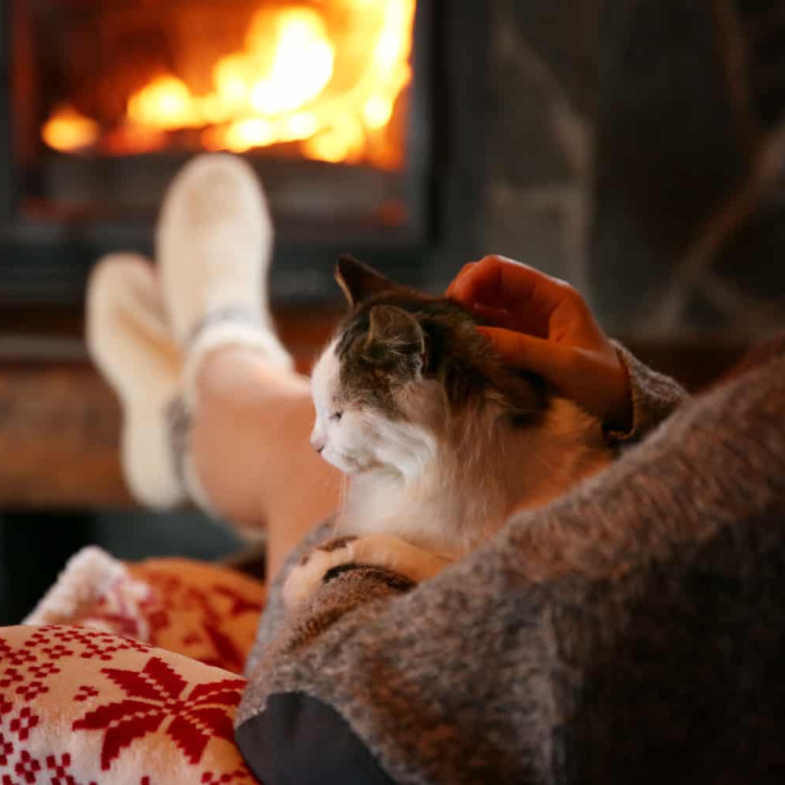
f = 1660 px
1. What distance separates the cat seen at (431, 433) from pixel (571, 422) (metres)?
About 0.085 m
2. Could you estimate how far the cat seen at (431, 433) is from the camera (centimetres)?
About 100.6 cm
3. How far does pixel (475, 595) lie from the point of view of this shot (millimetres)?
About 850 mm
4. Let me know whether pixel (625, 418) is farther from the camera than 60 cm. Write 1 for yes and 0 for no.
1
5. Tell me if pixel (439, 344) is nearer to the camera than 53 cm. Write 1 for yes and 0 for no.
0
